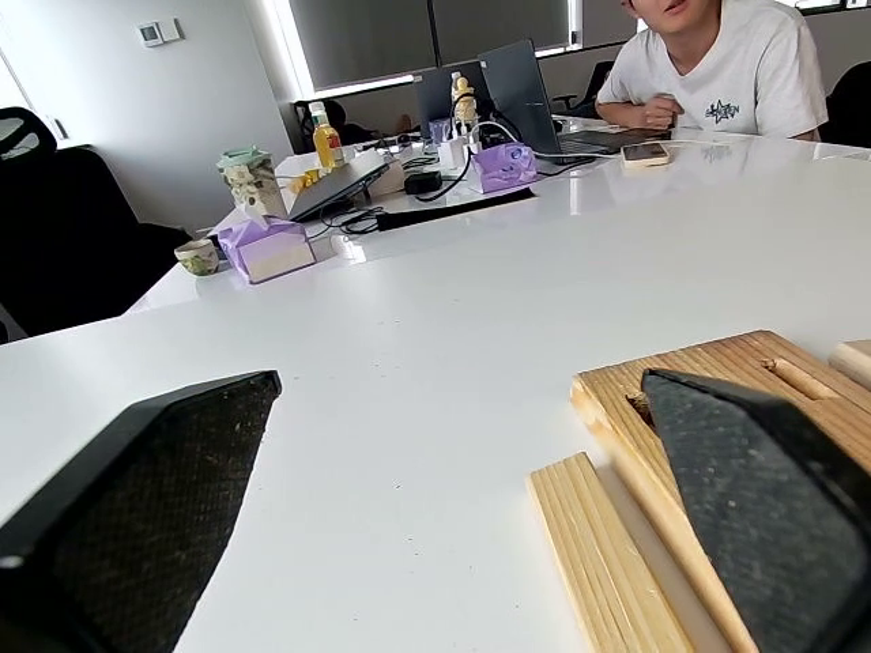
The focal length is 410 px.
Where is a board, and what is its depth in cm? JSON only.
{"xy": [621, 606], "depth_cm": 15.7}
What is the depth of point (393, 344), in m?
0.398
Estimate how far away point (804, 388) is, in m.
0.224
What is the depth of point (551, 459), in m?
0.253
